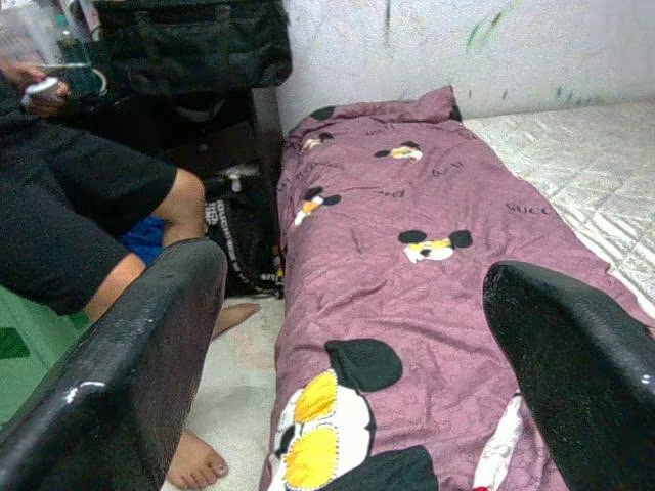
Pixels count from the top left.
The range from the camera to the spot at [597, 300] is 7 cm.
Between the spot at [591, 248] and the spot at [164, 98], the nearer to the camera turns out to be the spot at [591, 248].
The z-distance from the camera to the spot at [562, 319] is 7 cm.
